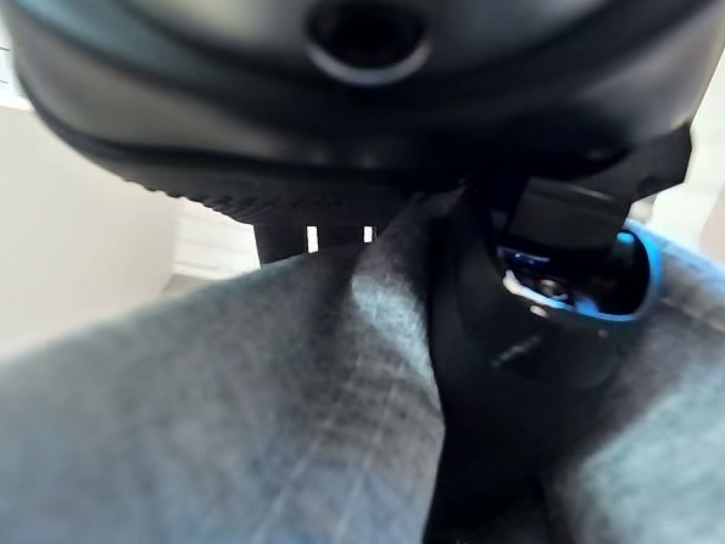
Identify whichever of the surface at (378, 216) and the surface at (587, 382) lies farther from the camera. My answer is the surface at (378, 216).
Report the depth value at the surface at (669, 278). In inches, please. It's roughly 2.5 inches from the lens.
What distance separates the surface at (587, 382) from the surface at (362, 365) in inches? That's roughly 1.5 inches.
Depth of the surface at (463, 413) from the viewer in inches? The camera is 2.6 inches from the surface at (463, 413).
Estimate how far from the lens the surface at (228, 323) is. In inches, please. Around 2.3 inches.
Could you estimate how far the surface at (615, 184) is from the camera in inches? Maybe 2.4 inches.
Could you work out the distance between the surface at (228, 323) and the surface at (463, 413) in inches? roughly 1.8 inches
